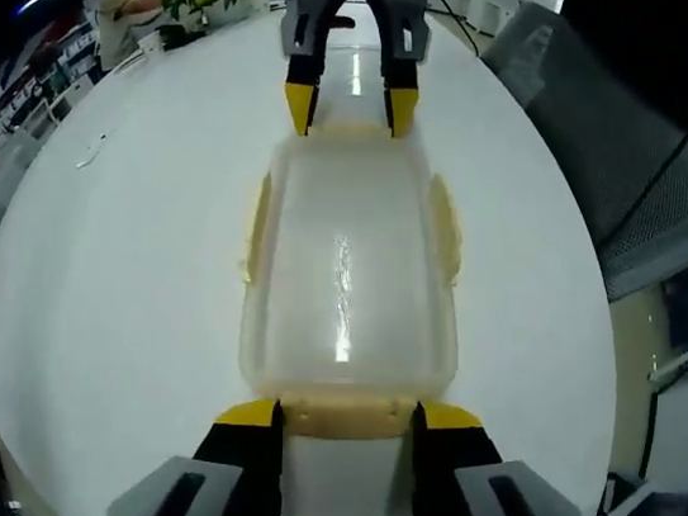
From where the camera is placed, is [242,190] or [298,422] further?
[242,190]

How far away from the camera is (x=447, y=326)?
134 millimetres

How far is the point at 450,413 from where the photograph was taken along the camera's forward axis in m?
0.09

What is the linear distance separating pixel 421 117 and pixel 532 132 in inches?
5.62

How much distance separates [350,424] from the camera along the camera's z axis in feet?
0.35

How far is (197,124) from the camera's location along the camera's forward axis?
22.5cm

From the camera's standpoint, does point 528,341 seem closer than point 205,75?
Yes

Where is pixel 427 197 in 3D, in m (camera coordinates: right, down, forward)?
(0.056, -0.041, 0.171)

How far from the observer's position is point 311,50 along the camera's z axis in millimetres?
139

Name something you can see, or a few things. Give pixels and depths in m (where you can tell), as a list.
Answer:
- container (347, 275): 0.147 m
- side latches (255, 228): 0.150 m
- mesh chair (632, 180)
- white table (113, 256)

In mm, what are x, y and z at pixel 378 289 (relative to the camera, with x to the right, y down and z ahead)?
(18, 17, 143)

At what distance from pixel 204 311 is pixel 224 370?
3.7 cm

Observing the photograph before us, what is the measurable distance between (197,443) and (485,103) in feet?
1.31

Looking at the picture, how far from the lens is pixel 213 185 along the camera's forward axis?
0.598ft

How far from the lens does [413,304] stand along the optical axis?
13.9 centimetres

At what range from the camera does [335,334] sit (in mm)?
133

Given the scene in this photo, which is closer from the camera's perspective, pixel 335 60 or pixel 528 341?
pixel 528 341

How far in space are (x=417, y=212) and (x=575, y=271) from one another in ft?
0.45
